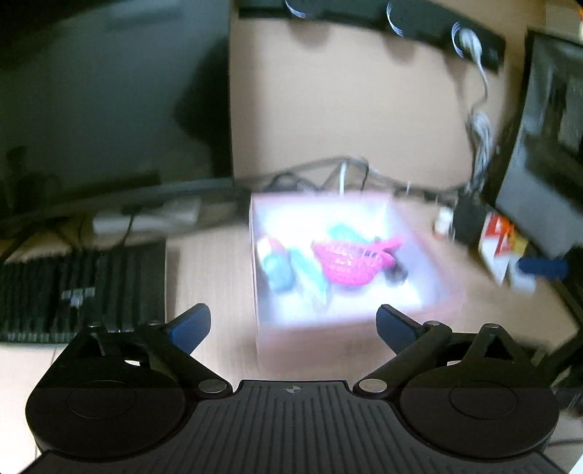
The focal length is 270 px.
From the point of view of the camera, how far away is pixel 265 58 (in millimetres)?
325

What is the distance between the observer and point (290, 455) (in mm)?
40

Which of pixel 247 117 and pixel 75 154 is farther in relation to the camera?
pixel 247 117

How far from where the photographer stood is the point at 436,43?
318mm

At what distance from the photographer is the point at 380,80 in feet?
1.19

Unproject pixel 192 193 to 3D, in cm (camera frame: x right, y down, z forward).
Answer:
(-11.3, -5.7, 29.7)

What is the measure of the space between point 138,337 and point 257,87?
1.227ft

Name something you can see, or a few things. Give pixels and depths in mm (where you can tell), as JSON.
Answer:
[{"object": "dark monitor", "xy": [109, 90], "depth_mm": 208}, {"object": "pink box", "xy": [442, 295]}, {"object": "black keyboard", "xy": [73, 288], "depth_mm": 239}, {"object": "pig toy", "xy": [279, 268], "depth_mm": 265}, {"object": "pink net scoop", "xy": [351, 260]}]

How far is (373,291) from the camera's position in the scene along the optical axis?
12.06 inches

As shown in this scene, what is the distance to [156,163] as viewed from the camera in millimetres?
270

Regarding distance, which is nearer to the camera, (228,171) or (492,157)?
(228,171)

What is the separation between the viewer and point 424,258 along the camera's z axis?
11.18 inches

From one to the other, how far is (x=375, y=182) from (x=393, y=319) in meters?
0.39

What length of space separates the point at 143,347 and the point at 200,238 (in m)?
0.31

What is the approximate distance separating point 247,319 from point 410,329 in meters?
0.20

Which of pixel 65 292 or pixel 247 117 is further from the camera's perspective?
pixel 247 117

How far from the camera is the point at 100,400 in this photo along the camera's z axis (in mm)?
46

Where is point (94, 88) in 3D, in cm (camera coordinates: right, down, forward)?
(-21.1, -16.5, 20.1)
